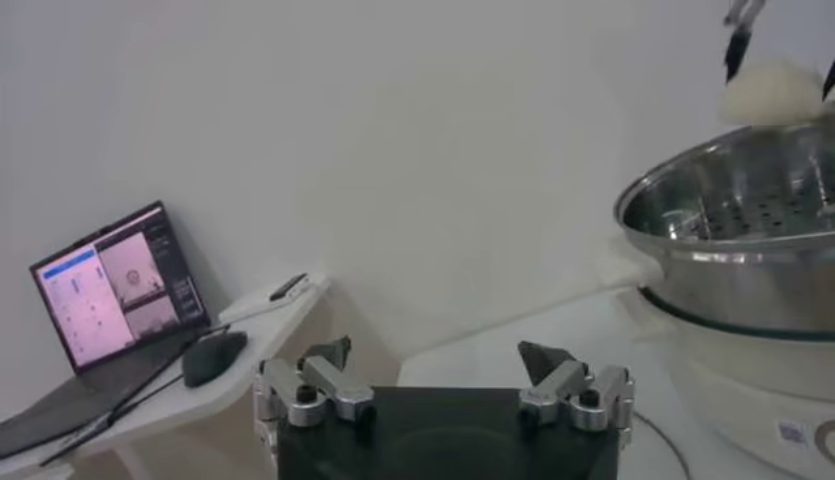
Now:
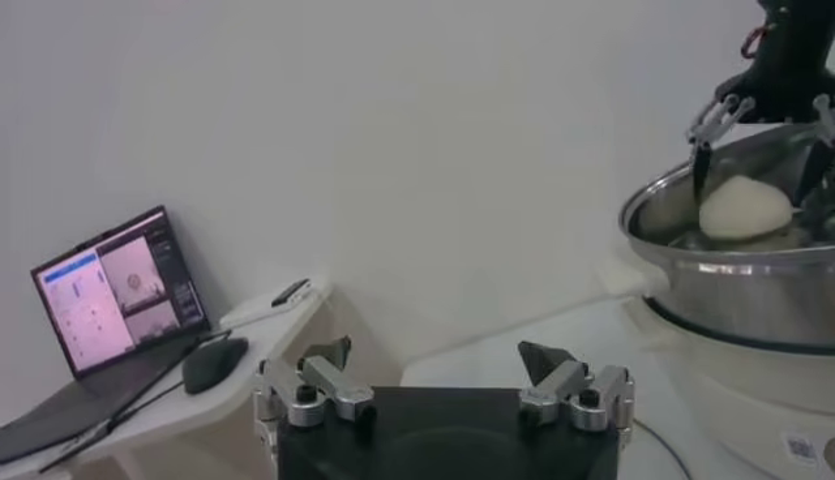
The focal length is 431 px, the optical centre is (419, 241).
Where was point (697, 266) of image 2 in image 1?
[691, 255]
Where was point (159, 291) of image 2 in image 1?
[158, 286]
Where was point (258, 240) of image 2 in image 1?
[257, 235]
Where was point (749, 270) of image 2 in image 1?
[742, 258]
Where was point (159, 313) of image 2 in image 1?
[159, 308]
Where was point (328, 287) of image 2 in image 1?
[326, 282]
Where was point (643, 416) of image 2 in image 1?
[640, 407]
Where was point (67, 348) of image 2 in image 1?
[67, 344]
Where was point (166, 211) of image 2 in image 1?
[164, 207]
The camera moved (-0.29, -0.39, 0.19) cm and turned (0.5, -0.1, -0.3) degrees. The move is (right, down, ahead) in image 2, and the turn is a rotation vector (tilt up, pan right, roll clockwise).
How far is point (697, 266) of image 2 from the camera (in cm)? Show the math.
In image 1: (691, 255)
Lens distortion: small
Corrected for the turn = (691, 255) rotated by (-0.5, 0.1, 0.3) degrees = (692, 260)
Shift in y = 260 - 266 = -6 px, too small to triangulate
Depth: about 30.2 cm
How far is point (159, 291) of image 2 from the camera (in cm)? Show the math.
In image 1: (158, 286)
Lens distortion: small
Corrected for the turn = (158, 286) rotated by (-0.5, 0.1, 0.3) degrees = (159, 288)
Shift in y = 288 - 291 = -3 px, too small to triangulate
Depth: about 80.9 cm
